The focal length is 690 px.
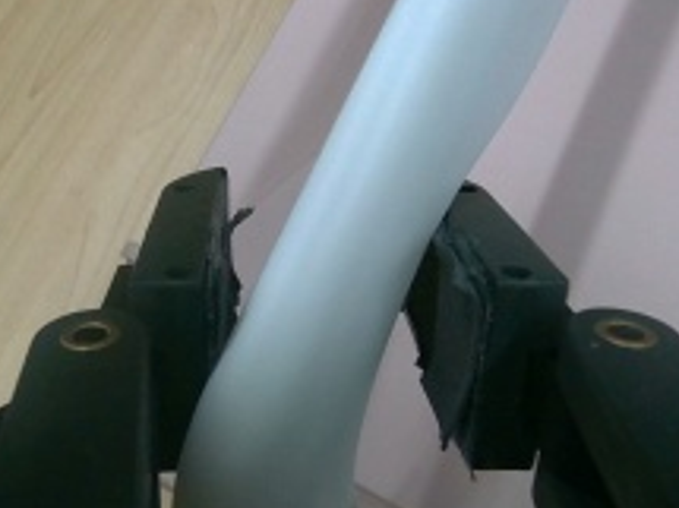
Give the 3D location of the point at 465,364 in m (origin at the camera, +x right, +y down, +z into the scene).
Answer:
(0.016, 0.014, 0.089)

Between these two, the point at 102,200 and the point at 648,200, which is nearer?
the point at 648,200

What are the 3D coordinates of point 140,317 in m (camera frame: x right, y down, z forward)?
(-0.024, 0.008, 0.082)

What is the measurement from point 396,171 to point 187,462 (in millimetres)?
46

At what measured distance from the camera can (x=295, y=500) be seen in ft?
0.287

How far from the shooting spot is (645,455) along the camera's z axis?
2.49 inches

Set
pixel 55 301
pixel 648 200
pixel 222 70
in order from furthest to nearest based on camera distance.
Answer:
pixel 222 70 → pixel 55 301 → pixel 648 200

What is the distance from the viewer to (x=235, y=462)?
0.277 feet

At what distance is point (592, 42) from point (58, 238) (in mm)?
235

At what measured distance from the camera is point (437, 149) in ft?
0.298

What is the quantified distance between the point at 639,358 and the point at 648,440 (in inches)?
0.56

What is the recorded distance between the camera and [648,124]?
7.99 inches

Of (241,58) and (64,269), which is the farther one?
(241,58)

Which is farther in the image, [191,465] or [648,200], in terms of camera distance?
[648,200]

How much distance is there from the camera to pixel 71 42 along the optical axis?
0.340 meters

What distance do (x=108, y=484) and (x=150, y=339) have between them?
23 mm

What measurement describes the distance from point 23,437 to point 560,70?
18.9cm

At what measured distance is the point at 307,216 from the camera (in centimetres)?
8.9

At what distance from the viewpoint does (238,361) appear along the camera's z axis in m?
0.085

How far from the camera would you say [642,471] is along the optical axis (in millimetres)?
63

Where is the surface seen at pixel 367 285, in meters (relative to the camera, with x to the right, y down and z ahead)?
(0.003, 0.004, 0.088)

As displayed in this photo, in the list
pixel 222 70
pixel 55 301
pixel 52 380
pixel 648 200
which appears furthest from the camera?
pixel 222 70
